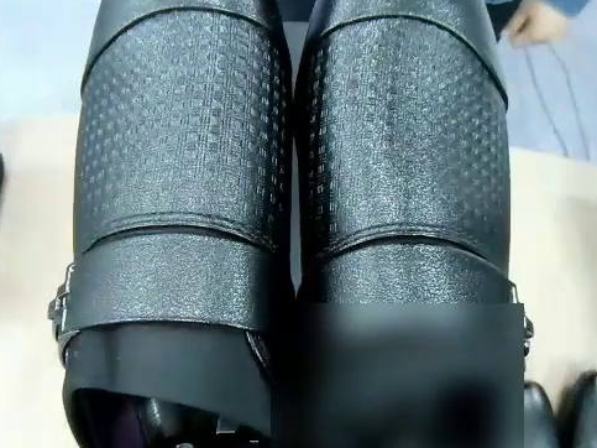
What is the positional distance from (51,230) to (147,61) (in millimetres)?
291

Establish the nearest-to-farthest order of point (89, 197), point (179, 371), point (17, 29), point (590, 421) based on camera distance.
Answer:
point (179, 371) < point (89, 197) < point (590, 421) < point (17, 29)

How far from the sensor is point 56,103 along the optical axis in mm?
1309

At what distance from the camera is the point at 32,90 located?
1316mm

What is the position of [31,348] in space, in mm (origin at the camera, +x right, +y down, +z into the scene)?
(-226, 101, 321)

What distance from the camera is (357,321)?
0.10 metres

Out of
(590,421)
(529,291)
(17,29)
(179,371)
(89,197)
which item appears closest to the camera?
(179,371)

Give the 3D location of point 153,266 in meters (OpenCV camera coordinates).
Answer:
(-0.034, 0.010, 0.103)

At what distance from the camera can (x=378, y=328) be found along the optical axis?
96 mm

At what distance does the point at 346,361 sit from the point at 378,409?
0.042 feet

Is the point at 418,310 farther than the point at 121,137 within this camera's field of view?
No

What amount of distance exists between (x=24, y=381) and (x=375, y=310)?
0.35 metres

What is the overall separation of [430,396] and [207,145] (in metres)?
0.08

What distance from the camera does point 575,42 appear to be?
1602 mm

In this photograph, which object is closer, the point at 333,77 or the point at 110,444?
the point at 110,444

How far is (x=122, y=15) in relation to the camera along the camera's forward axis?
130 mm

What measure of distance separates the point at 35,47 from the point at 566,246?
1706 mm

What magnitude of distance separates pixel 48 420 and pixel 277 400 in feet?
1.02

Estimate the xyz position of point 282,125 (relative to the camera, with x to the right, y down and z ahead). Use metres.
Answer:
(-0.005, -0.029, 0.132)

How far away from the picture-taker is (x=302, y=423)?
0.09 meters

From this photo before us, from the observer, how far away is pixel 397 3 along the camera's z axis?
12.7cm

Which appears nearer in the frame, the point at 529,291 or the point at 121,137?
the point at 121,137

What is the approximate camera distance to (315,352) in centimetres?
9.9
